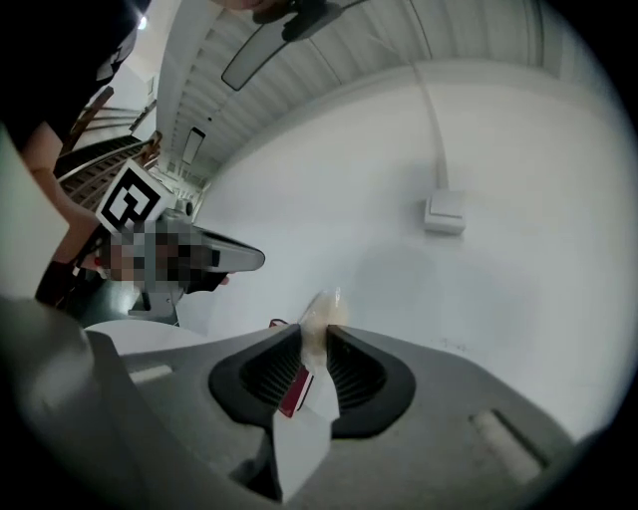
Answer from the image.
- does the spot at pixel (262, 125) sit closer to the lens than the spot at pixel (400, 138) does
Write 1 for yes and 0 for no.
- 0
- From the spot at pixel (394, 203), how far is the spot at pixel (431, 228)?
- Roughly 113 mm.
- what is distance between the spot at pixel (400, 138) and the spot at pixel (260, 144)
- Roughly 1271 mm.
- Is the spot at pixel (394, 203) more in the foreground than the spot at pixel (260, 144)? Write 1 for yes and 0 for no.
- 1
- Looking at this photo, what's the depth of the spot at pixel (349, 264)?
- Roughly 369 mm.
